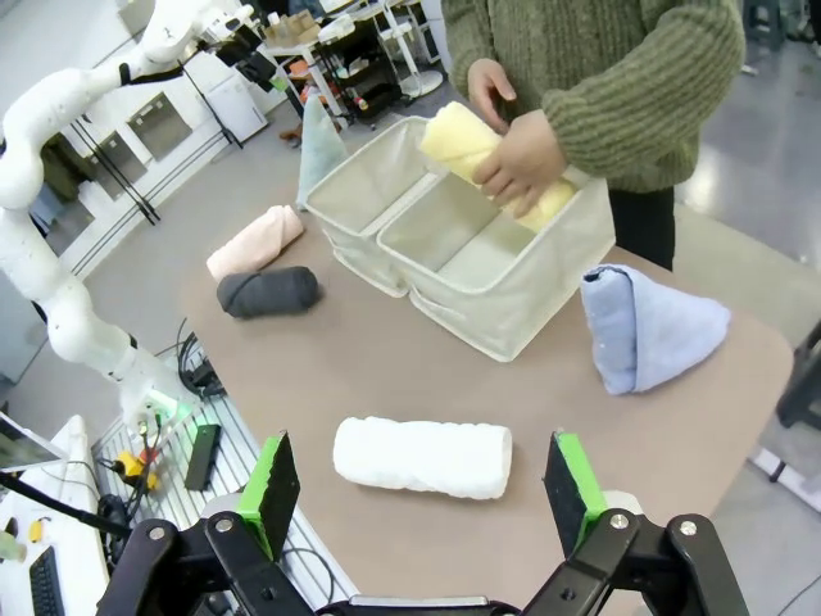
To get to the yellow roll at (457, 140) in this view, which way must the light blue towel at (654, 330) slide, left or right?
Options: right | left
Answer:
left
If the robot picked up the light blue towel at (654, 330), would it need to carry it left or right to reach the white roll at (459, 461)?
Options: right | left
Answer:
left
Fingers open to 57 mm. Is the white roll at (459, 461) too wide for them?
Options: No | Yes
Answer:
Yes
